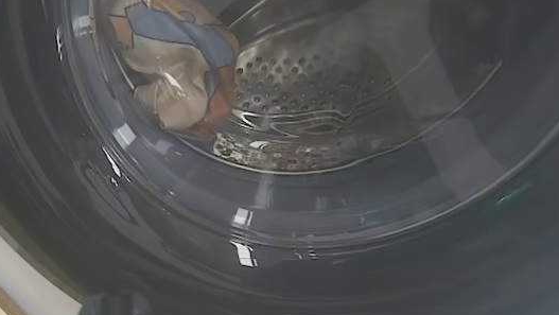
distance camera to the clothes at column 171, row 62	38.8 cm
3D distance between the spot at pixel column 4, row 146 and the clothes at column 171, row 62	14.6 cm
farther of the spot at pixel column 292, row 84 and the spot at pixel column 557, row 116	The spot at pixel column 292, row 84
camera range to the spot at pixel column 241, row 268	35.1 cm
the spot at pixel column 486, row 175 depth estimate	33.8 cm
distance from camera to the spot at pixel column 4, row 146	28.7 cm
